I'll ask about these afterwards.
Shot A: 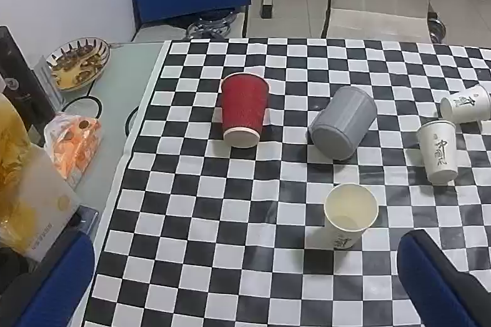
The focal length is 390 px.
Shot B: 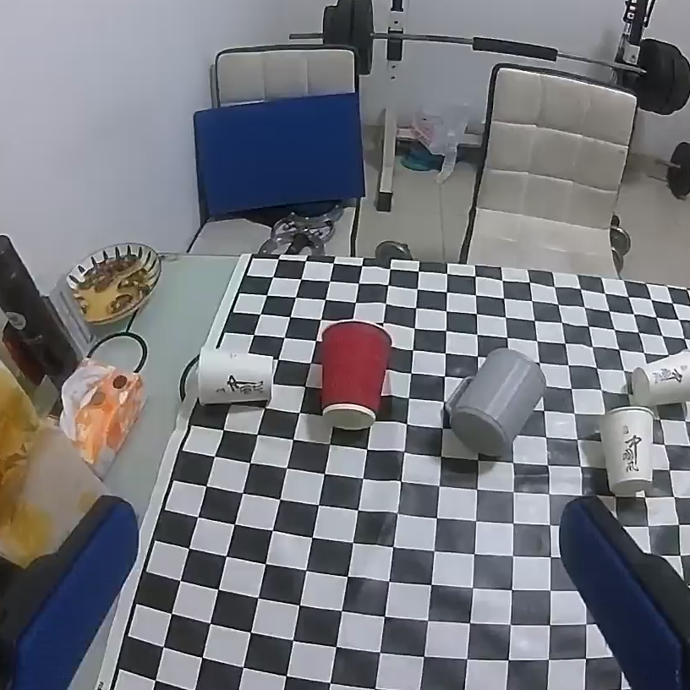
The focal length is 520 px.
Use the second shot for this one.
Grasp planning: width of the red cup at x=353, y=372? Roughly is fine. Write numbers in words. Seventy-eight millimetres.
